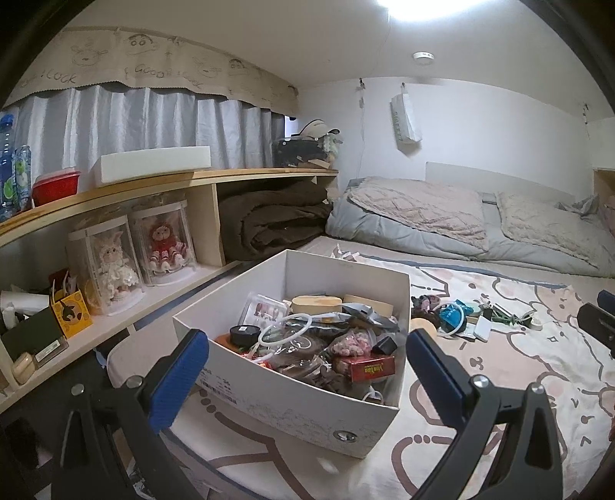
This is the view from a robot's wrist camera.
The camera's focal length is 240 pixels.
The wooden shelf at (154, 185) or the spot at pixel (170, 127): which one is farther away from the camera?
the spot at pixel (170, 127)
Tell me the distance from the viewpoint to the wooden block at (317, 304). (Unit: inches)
approximately 15.3 in
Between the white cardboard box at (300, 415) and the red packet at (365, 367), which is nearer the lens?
the white cardboard box
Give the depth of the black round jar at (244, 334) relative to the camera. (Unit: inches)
approximately 12.6 in
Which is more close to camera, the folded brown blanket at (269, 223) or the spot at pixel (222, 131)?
the folded brown blanket at (269, 223)
